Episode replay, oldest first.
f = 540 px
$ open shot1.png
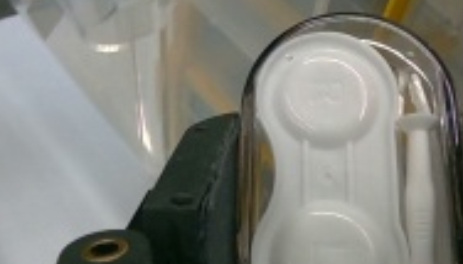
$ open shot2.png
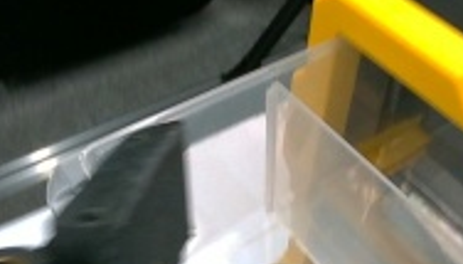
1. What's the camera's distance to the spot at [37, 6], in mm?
1678
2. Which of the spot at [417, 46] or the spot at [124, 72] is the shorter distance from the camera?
spot at [417, 46]
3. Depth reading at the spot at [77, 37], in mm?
1823
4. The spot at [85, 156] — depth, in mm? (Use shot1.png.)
444
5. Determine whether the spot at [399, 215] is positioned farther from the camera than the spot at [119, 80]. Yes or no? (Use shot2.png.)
no
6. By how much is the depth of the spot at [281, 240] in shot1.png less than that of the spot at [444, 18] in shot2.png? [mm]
83
